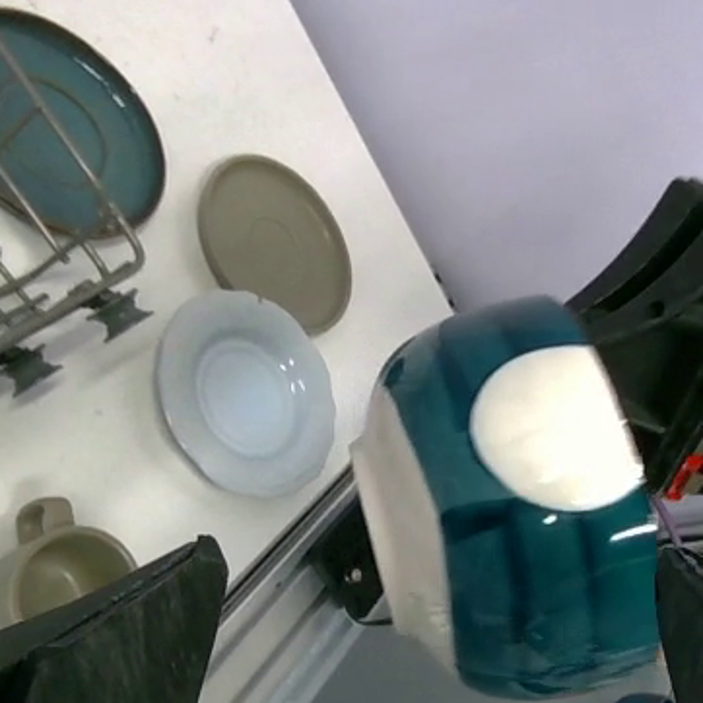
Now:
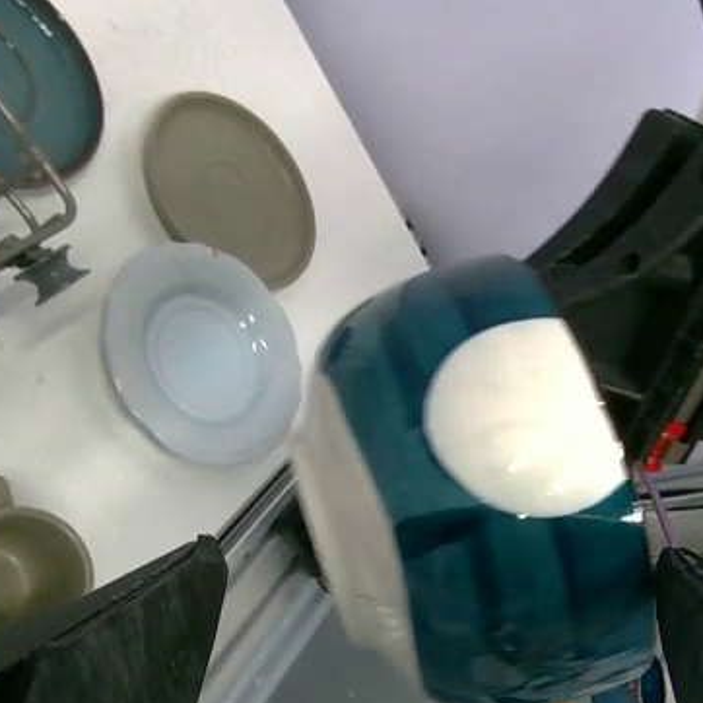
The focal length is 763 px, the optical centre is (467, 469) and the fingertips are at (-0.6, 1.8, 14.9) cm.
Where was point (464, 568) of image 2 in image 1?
[499, 554]
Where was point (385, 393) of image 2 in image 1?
[437, 403]
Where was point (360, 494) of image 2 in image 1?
[412, 494]
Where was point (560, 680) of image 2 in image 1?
[580, 670]
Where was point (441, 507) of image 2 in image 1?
[481, 499]
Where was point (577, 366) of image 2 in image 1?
[602, 385]
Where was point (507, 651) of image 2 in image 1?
[536, 640]
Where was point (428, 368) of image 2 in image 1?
[475, 383]
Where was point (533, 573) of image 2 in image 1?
[558, 563]
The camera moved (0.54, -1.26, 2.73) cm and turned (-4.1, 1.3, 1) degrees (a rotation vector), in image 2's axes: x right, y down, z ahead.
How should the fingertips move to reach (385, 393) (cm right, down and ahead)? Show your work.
In image 1: (437, 403)
Lens distortion: small
Without the rotation = (437, 403) rotated by (4.1, -1.3, -1) degrees = (418, 348)
Disparity in y = 348 - 393 = -45 px
Pixels from centre = 348 - 469 = -121 px
Depth = (focal length * move down - pixels from centre * move ahead) / disparity = (763 * (-1.26) - (-121) * 2.73) / (-45) = (-961.38 - (-330.33)) / (-45) = -631.05 / (-45) = 14.0 cm
Right of the camera = (x - centre x) * depth / focal length = (385 - 467) * 14.0 / 763 = -1.5 cm
Down from the camera = (y - centre y) * depth / focal length = (393 - 469) * 14.0 / 763 = -1.4 cm
Offset = (right, down, depth) - fingertips = (-1.5, -1.4, 14.0) - (-0.6, 1.8, 14.9) = (-0.9, -3.2, -0.9) cm
Between the fingers? no
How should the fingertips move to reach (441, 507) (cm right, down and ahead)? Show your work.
In image 1: (481, 499)
Lens distortion: small
Without the rotation = (481, 499) rotated by (4.1, -1.3, -1) degrees = (464, 444)
Disparity in y = 444 - 507 = -63 px
Pixels from centre = 444 - 469 = -25 px
Depth = (focal length * move down - pixels from centre * move ahead) / disparity = (763 * (-1.26) - (-25) * 2.73) / (-63) = (-961.38 - (-68.25)) / (-63) = -893.13 / (-63) = 14.2 cm
Right of the camera = (x - centre x) * depth / focal length = (441 - 467) * 14.2 / 763 = -0.5 cm
Down from the camera = (y - centre y) * depth / focal length = (507 - 469) * 14.2 / 763 = 0.7 cm
Offset = (right, down, depth) - fingertips = (-0.5, 0.7, 14.2) - (-0.6, 1.8, 14.9) = (0.1, -1.1, -0.7) cm
Between the fingers? maybe
